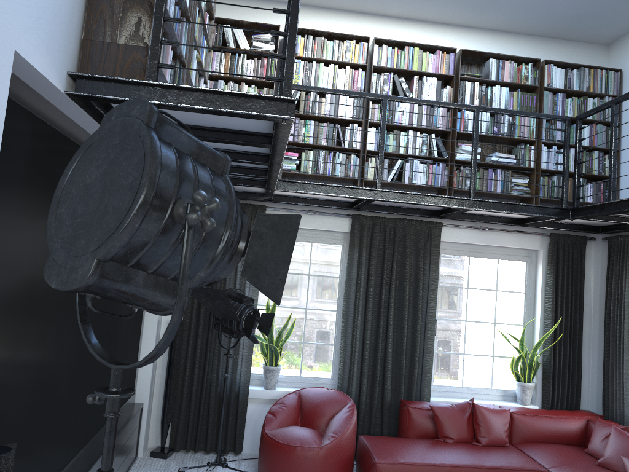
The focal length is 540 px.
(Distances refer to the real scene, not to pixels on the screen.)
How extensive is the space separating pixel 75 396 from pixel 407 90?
3.99 meters

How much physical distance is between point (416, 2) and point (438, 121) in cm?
121

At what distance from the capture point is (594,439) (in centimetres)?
480

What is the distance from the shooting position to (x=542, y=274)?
18.7 ft

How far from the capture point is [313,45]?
539 cm

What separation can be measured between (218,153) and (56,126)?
1.66 metres

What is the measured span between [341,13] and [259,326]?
3334 mm

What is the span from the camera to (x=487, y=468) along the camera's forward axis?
14.4 ft

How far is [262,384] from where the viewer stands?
5.42m

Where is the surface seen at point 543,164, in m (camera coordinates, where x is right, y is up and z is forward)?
(2.33, 0.51, 5.54)

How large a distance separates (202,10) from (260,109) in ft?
6.35

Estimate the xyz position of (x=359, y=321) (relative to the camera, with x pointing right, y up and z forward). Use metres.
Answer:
(0.44, -1.05, 5.33)

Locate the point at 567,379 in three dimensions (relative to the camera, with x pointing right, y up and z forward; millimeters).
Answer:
(2554, -1670, 5499)

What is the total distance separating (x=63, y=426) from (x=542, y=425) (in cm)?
420

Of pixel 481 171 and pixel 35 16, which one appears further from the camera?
pixel 481 171

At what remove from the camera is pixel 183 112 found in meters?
2.66

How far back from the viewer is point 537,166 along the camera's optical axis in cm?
557

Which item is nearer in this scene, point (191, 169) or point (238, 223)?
point (191, 169)

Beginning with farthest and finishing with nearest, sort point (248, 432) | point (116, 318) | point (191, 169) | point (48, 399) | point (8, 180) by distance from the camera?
point (248, 432), point (116, 318), point (48, 399), point (8, 180), point (191, 169)

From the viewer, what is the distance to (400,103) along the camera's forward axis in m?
5.44

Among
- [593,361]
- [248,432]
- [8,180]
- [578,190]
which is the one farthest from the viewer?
[593,361]

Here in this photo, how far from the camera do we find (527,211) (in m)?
4.78
